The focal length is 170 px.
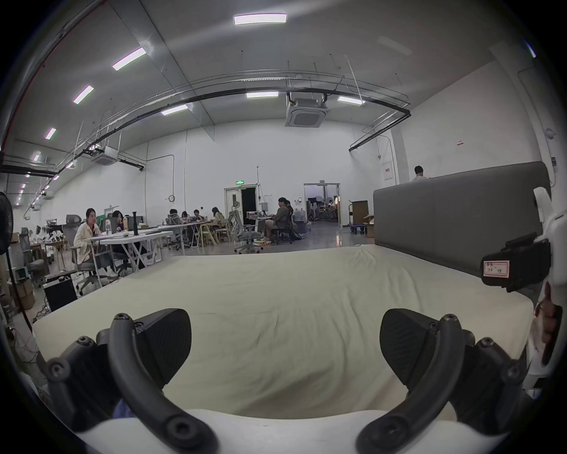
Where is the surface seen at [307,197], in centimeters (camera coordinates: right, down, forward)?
(109.7, -137.3, 758.1)

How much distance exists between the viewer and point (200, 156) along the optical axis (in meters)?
6.737

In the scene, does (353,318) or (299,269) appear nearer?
(353,318)

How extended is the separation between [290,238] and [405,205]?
13.180ft

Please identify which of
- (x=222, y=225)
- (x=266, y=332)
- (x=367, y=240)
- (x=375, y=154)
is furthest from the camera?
(x=375, y=154)

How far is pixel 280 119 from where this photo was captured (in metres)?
6.969

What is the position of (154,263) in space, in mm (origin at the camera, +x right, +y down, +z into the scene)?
(-1119, 310, 1150)

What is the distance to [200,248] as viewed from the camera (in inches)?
182.51

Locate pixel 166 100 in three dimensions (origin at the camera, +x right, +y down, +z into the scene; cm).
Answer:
(-405.9, -439.4, 372.0)

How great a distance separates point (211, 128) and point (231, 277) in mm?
7798

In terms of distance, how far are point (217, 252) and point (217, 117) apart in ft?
19.997

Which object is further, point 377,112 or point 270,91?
point 377,112

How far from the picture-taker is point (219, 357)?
314 millimetres

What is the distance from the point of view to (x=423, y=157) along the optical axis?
5017 mm

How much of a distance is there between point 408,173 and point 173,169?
36.557 feet

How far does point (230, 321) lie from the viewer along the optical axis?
47.8 centimetres

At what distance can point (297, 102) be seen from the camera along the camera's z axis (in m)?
3.327

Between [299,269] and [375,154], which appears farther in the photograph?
[375,154]

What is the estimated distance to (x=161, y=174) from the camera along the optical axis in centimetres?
654.2

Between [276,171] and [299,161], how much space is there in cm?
113.8

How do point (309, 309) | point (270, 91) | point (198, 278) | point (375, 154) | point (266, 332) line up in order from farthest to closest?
1. point (375, 154)
2. point (270, 91)
3. point (198, 278)
4. point (309, 309)
5. point (266, 332)

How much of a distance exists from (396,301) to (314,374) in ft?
1.353

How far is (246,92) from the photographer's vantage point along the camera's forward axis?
10.120 feet
